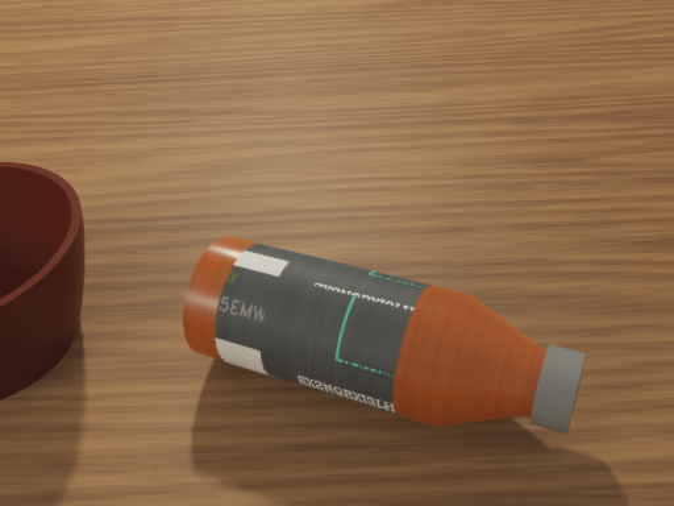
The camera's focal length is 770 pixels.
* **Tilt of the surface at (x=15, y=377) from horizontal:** 70 deg
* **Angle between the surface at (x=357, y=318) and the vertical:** 61 deg
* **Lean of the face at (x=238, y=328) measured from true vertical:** 25 deg
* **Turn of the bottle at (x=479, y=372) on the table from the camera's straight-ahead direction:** 63 deg
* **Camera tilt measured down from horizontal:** 40 deg
